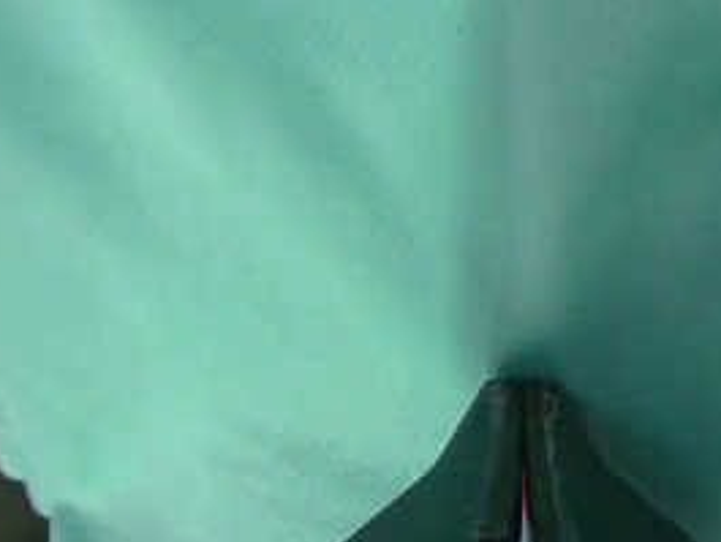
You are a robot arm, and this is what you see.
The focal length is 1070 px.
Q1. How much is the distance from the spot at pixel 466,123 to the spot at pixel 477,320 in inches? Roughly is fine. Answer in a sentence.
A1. I get 1 inch.

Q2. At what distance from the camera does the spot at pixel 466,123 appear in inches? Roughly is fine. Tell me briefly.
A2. 5 inches.

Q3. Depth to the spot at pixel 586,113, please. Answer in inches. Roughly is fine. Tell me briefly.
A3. Maybe 5 inches.

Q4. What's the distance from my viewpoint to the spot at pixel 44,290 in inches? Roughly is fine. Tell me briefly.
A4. Depth: 7 inches.

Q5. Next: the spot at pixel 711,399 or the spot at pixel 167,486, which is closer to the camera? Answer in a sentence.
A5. The spot at pixel 711,399 is the nearer one.

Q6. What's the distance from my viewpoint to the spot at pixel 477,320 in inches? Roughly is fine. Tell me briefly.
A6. 6 inches.

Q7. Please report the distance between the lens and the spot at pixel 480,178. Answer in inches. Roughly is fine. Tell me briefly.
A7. Maybe 5 inches.

